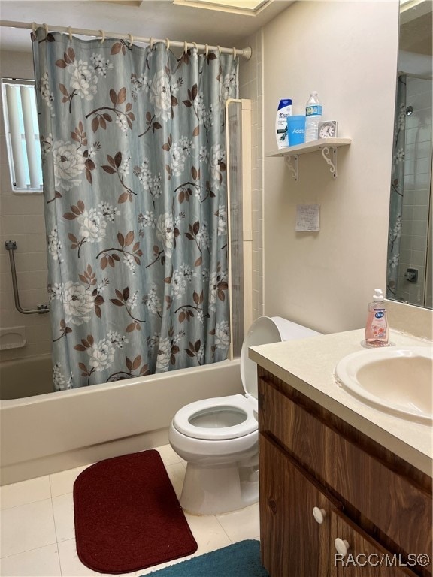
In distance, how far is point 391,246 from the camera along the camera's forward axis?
1542 millimetres

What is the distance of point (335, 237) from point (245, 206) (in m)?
0.75

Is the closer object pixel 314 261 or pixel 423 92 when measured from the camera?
pixel 423 92

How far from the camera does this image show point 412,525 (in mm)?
831

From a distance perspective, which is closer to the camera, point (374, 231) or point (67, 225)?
point (374, 231)

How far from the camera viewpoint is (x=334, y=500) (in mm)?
1043

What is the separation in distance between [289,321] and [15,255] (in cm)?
192

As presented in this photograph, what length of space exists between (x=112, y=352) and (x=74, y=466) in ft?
2.03

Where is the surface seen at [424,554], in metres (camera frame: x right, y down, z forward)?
(0.40, 0.51, 0.81)

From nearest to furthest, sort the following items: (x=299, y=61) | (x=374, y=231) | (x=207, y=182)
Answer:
(x=374, y=231) < (x=299, y=61) < (x=207, y=182)

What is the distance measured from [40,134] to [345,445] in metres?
1.88

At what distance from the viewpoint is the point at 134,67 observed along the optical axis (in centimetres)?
215

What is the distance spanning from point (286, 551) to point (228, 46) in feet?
8.18

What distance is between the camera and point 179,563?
163 cm

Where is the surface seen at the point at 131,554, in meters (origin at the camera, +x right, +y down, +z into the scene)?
(-0.34, 1.05, 1.68)

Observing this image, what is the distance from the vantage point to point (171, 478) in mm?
2135

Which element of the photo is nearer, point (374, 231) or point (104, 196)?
point (374, 231)

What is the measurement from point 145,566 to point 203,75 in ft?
7.61

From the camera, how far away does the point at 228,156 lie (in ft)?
7.57

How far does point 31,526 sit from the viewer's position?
1.84 m

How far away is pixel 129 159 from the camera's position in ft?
7.09

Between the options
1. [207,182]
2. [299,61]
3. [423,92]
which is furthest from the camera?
[207,182]

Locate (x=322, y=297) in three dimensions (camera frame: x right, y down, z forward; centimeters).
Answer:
(49, 4, 194)
